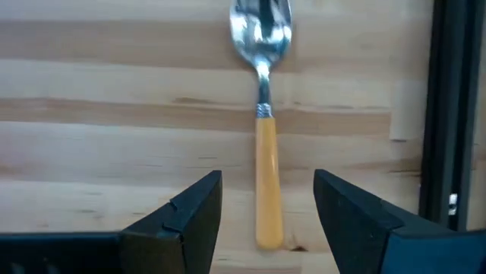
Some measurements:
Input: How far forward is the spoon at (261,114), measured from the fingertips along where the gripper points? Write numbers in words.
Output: Seventy-nine millimetres
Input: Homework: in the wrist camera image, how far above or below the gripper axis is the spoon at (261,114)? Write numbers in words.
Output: Up: eight millimetres
